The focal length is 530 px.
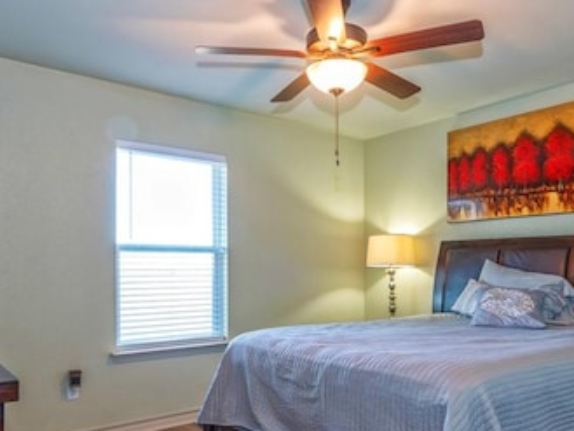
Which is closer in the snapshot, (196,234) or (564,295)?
(564,295)

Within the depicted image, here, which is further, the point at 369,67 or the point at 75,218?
the point at 75,218

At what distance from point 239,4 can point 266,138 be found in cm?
190

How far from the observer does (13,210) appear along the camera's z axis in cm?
327

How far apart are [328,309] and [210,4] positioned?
2.98 metres

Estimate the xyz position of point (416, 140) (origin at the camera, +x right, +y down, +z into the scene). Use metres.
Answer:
(1.15, -0.65, 4.74)

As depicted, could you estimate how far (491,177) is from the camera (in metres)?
4.08

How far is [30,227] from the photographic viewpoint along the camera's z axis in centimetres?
332

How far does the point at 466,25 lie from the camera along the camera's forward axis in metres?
2.13

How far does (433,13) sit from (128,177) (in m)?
2.23

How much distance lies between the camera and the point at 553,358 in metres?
2.13

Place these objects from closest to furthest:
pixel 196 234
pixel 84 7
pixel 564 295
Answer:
pixel 84 7, pixel 564 295, pixel 196 234

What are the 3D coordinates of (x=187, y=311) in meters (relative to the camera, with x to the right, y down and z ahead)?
(-0.75, 0.74, 3.96)

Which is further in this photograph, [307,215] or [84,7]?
[307,215]

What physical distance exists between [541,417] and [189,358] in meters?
2.65

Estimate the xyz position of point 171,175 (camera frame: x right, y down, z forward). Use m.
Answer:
(-0.85, -0.28, 3.97)

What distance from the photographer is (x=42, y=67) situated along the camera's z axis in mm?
3457

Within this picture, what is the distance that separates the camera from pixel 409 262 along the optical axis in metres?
4.44

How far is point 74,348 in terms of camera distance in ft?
11.2

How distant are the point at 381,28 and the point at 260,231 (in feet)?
6.63

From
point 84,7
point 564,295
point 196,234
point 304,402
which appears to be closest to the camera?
point 304,402

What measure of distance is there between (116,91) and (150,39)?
83 cm

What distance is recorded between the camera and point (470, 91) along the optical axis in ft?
12.7
